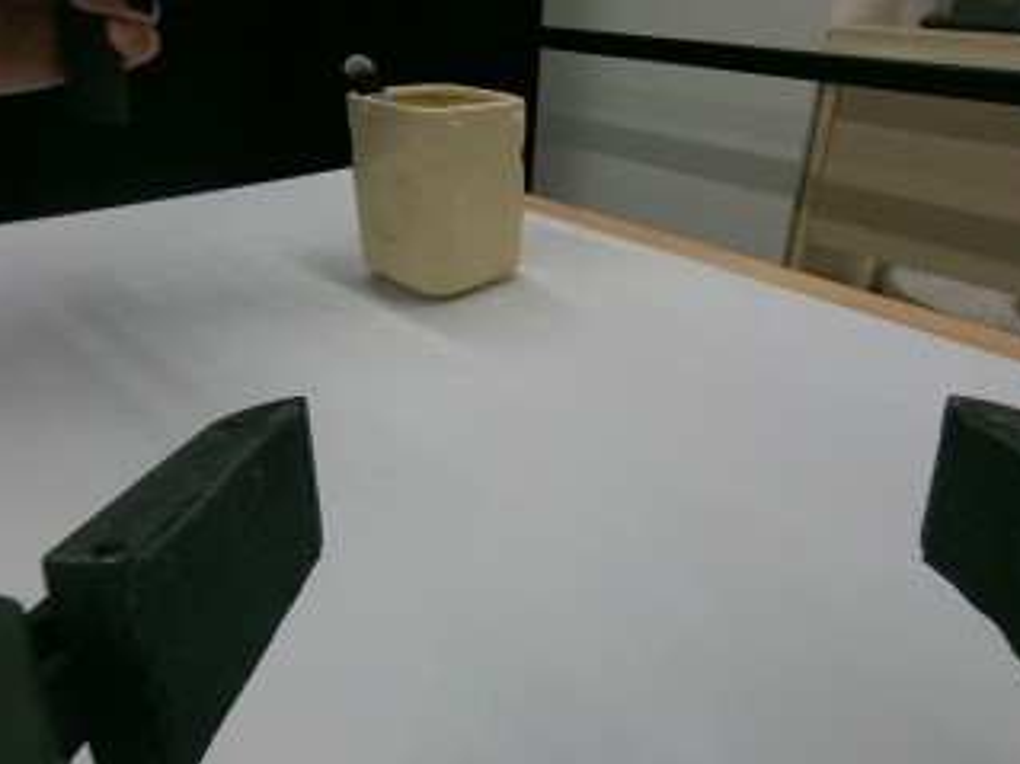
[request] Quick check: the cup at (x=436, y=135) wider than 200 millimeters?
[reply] nope
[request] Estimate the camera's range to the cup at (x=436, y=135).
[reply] 36.3 centimeters, roughly.
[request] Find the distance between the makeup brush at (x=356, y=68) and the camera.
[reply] About 40.2 centimeters from the camera.
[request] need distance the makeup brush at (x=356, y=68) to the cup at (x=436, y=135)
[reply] Around 8.5 centimeters.
